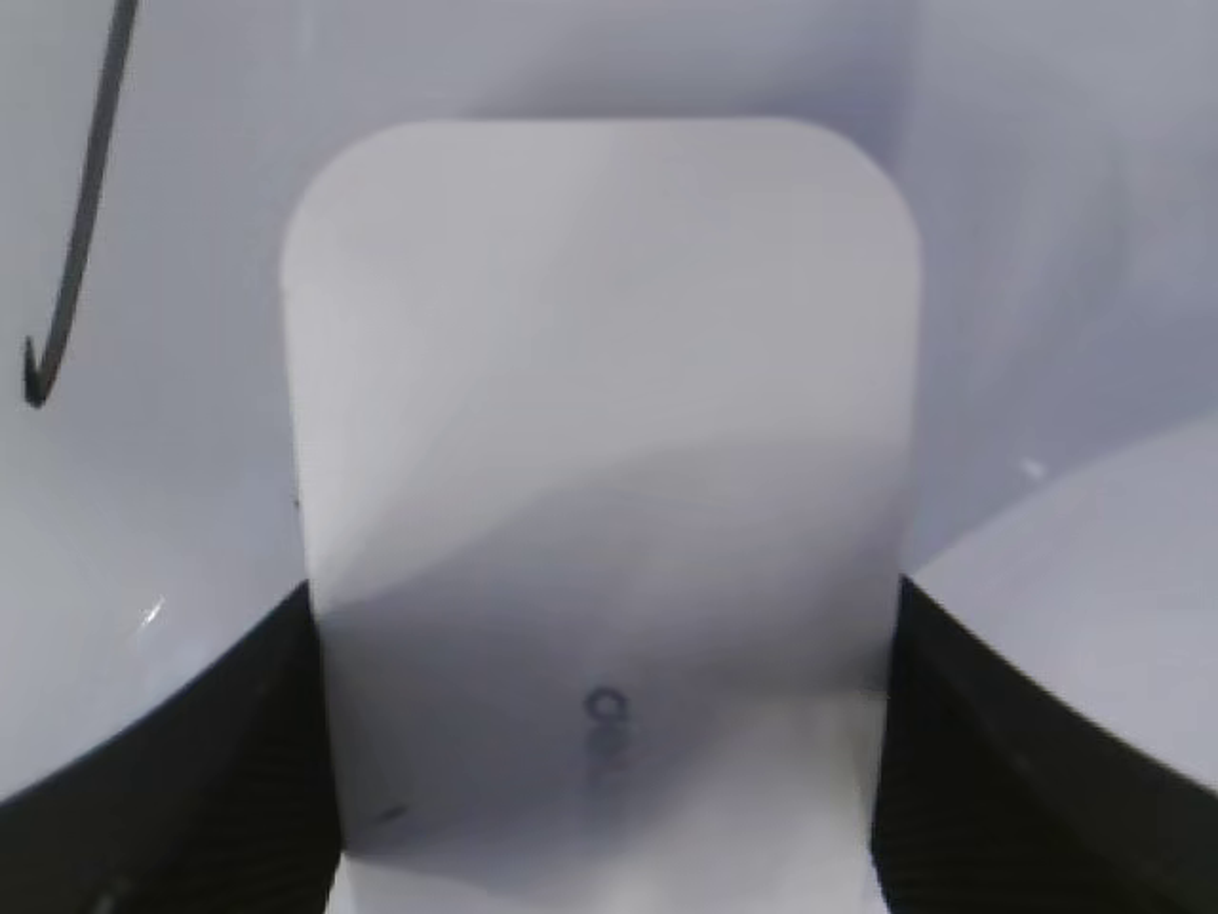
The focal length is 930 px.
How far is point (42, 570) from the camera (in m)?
0.133
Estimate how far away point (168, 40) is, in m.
0.110
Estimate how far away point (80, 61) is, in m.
0.110
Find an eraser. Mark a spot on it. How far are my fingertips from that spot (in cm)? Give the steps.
Where the fingertips would meet: at (604, 618), depth ≈ 12.1 cm
Eraser: at (600, 381), depth ≈ 9.4 cm
Forward = object depth - fingertip depth = 9.4 - 12.1 = -2.7 cm
Right of the fingertips ≈ 0.0 cm
Down from the fingertips ≈ -3.0 cm
Straight-line distance = √(forward² + right² + down²) = √((-2.7)² + 0.0² + (-3.0)²) = 4.0 cm
